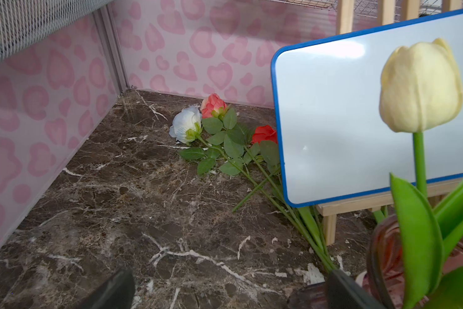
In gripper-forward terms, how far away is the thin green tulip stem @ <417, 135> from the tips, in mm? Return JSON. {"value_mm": 53}
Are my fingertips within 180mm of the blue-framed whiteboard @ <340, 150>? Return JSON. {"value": false}
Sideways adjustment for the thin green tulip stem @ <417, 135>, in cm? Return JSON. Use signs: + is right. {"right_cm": 11.0}
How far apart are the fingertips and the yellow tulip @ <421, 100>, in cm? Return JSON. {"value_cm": 12.6}
